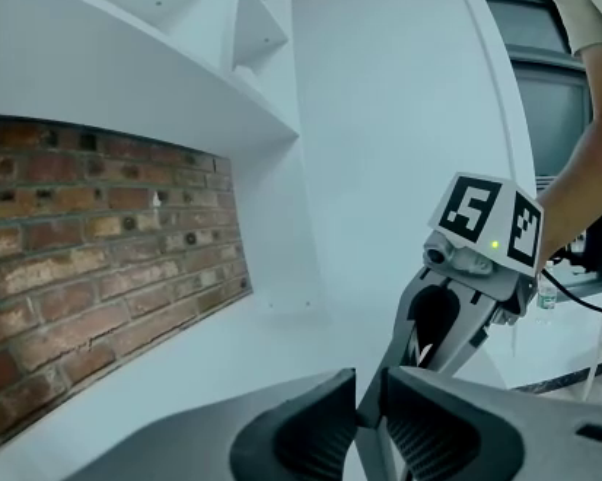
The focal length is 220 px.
Prompt: Depth of the spot at pixel [455, 365] from the viewer?
(a) 28.3 cm
(b) 61.6 cm
(c) 13.0 cm
Response: c

Prompt: What's the z-distance of the spot at pixel [524, 124] from the camera?
(a) 56.7 cm
(b) 27.7 cm
(c) 13.5 cm
(d) 6.6 cm
Response: a

Prompt: Checking: how far is the spot at pixel [369, 98] from my camera right now?
(a) 175.0 cm
(b) 82.2 cm
Response: b

Prompt: Estimate the camera's range to the spot at pixel [235, 362].
(a) 92.4 cm
(b) 183.6 cm
(c) 364.7 cm
(d) 46.5 cm
Response: d

